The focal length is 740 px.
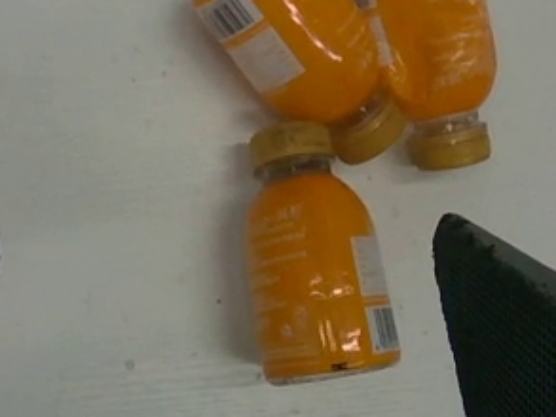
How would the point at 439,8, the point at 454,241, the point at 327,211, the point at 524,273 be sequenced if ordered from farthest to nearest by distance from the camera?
the point at 439,8 → the point at 327,211 → the point at 454,241 → the point at 524,273

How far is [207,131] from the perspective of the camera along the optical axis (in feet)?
1.23

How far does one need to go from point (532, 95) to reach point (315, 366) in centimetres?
22.2

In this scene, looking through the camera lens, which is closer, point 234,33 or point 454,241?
point 454,241

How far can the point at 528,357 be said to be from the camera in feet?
0.36

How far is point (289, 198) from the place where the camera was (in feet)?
1.11

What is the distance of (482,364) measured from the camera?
0.13 meters

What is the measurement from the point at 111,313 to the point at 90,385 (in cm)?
3.5

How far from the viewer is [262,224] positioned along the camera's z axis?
339 mm

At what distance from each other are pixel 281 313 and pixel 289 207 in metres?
0.05

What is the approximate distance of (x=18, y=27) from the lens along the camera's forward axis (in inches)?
13.66

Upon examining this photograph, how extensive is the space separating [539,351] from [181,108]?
28.7cm

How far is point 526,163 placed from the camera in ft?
1.42

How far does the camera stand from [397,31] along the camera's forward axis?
1.212 ft

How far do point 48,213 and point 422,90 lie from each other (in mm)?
193

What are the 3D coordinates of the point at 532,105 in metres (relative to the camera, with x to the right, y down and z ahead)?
(0.149, -0.061, 0.436)

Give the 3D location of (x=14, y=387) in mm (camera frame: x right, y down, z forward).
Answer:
(-122, 82, 343)

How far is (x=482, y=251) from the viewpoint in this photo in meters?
0.13

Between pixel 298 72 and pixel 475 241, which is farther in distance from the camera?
pixel 298 72

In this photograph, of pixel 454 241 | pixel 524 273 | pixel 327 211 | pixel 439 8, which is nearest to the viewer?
pixel 524 273

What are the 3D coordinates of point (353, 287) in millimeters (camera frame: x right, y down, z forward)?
(32, 33, 325)

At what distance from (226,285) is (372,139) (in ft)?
0.34
